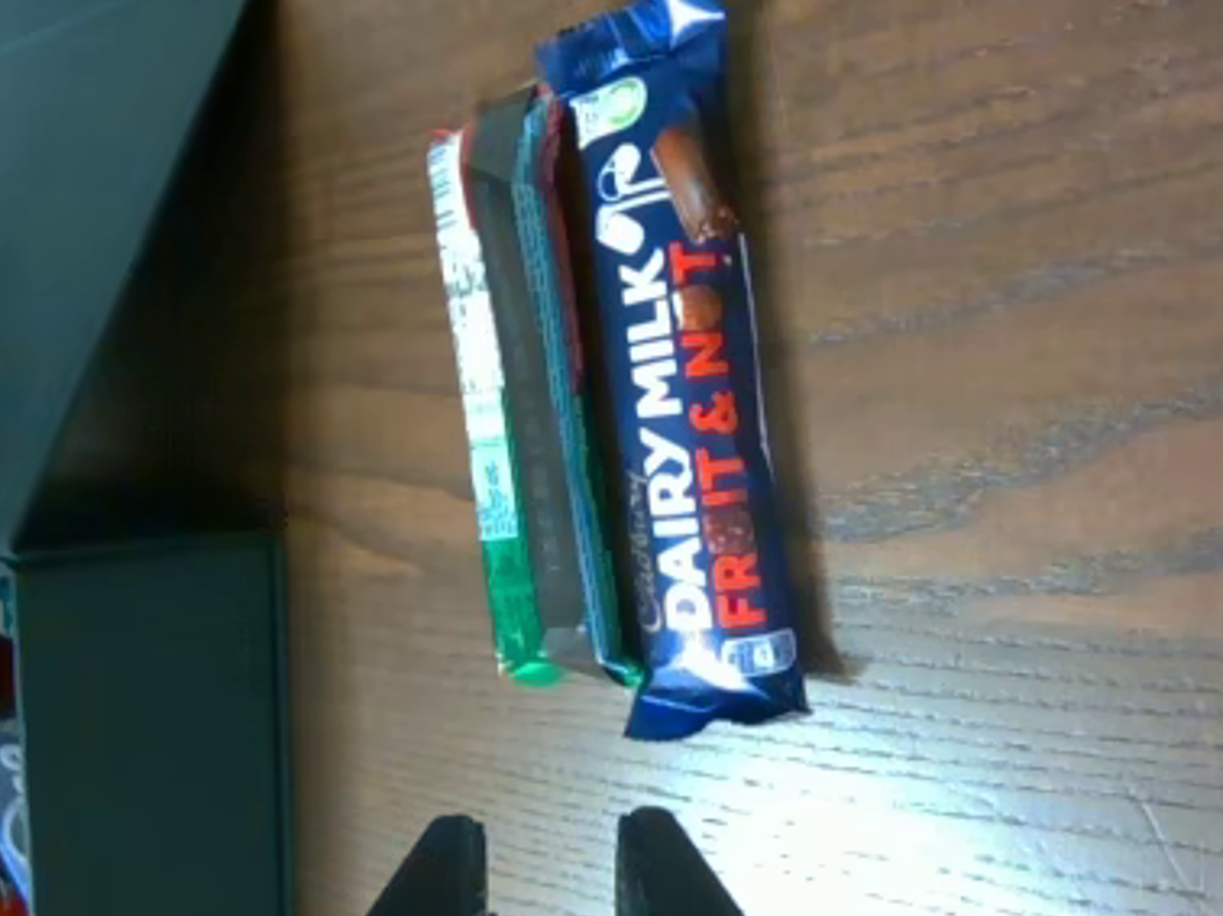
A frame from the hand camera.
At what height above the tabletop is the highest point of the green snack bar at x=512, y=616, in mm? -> roughly 22 mm
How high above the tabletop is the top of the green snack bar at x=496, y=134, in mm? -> roughly 24 mm
